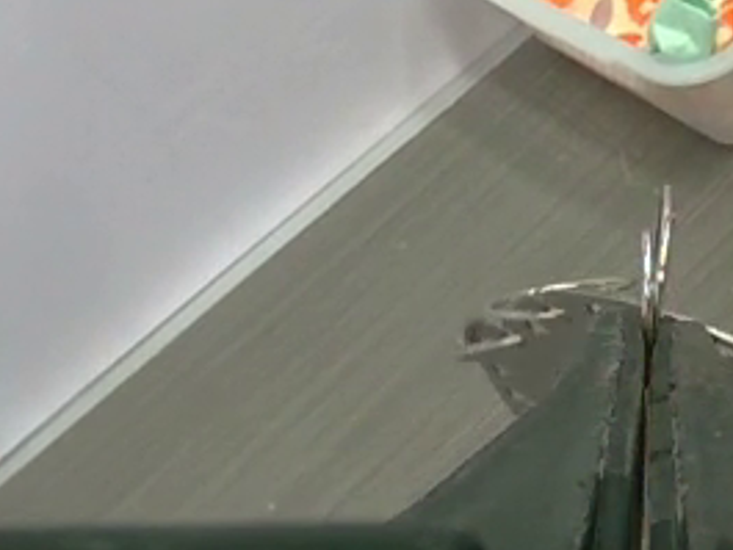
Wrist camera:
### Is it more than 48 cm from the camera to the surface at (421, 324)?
yes

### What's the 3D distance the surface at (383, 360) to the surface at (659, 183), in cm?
Somewhere around 18.8 cm.

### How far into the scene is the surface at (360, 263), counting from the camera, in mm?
I'd say 753 mm.

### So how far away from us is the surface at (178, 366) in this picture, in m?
About 0.769 m from the camera.

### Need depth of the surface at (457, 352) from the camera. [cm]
Looks like 67.7 cm.

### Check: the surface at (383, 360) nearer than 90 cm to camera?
yes

